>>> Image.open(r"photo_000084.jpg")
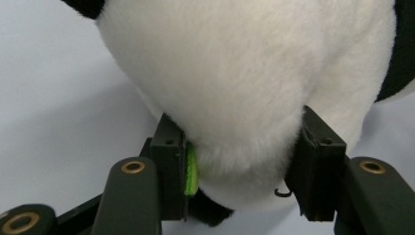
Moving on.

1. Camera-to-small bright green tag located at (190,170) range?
8.6 cm
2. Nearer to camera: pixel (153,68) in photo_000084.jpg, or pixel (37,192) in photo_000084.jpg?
Pixel (153,68) in photo_000084.jpg
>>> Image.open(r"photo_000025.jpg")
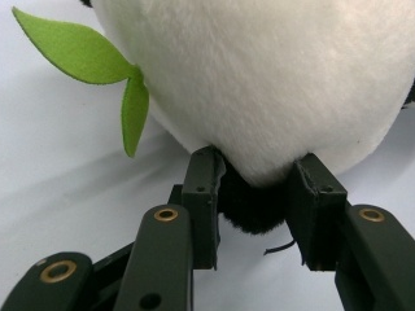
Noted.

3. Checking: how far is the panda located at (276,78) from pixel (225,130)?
2.5 cm
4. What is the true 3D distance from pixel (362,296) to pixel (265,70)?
7.1 cm
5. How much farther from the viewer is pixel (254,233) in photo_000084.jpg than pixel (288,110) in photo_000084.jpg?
6.6 cm
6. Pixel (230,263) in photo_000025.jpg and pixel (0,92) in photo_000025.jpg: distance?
13.4 cm
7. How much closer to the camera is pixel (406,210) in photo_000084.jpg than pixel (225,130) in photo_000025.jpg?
3.6 cm
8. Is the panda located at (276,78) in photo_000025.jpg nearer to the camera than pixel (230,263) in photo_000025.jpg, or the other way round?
The panda located at (276,78) in photo_000025.jpg
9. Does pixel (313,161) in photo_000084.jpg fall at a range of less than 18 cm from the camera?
Yes
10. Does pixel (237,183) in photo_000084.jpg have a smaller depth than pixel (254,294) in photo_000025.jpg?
Yes
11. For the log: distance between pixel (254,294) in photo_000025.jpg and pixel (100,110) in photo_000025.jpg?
11.6 cm
